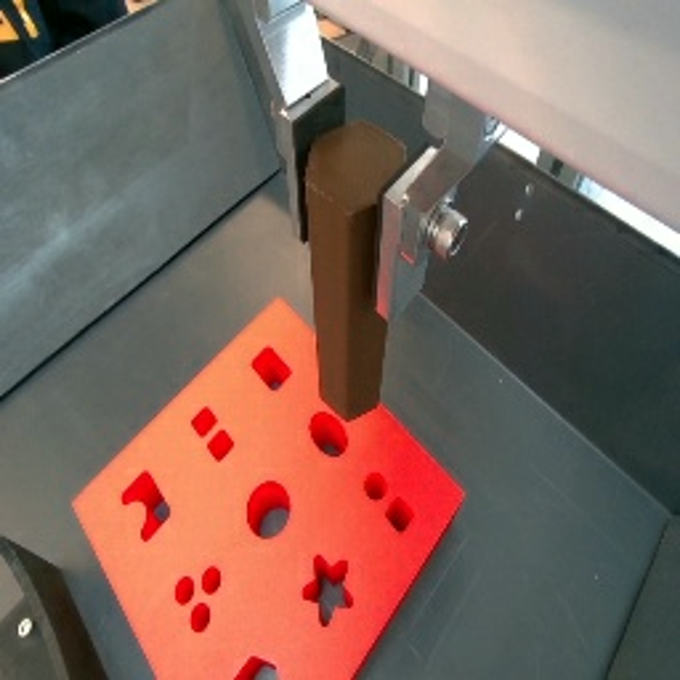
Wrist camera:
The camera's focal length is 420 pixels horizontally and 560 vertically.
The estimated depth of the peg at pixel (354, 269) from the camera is 13.3 cm.
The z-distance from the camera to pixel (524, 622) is 33.4 cm.
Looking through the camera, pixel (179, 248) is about 52.3 cm away.
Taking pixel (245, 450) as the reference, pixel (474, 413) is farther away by 6.2 cm.
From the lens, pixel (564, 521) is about 36.8 cm away.
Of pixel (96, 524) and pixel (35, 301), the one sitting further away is pixel (35, 301).
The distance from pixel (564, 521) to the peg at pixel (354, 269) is 33.9 cm.
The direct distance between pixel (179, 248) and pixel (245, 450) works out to 25.9 cm.
